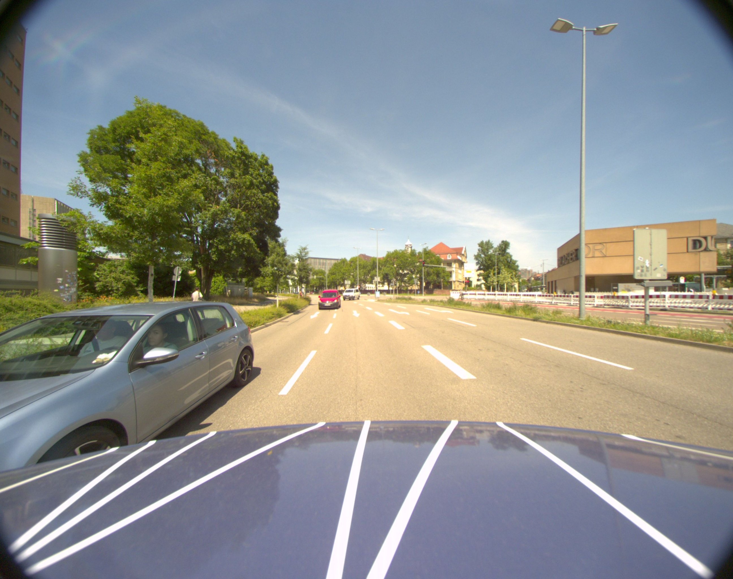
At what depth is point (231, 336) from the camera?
165 inches

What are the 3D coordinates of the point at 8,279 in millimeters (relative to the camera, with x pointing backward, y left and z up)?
(-16201, 22655, 803)

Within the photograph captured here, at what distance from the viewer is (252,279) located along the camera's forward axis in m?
33.7

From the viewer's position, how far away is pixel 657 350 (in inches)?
251

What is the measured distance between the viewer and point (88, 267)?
46.0ft

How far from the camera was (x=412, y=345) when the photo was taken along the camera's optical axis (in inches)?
310

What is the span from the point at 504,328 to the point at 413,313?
7590 mm

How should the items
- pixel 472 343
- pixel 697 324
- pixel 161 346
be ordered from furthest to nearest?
pixel 697 324, pixel 472 343, pixel 161 346

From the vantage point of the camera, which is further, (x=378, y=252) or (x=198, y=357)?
(x=378, y=252)

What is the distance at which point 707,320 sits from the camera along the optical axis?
41.2ft

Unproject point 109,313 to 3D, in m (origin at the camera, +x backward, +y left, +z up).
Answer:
(-11.11, 11.15, -0.91)

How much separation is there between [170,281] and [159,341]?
1418 inches

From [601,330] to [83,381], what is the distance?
11919 mm

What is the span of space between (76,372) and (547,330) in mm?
12303

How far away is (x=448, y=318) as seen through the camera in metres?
14.7

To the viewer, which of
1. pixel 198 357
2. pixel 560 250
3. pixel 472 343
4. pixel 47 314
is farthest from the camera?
pixel 560 250

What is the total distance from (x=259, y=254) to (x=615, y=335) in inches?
1059

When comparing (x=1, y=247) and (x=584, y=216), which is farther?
(x=1, y=247)

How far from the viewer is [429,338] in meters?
8.93

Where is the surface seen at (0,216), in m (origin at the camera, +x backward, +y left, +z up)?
(-32.15, 45.92, 9.46)

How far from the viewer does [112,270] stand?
995 inches

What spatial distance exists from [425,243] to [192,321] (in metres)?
60.3

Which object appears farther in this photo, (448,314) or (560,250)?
(560,250)
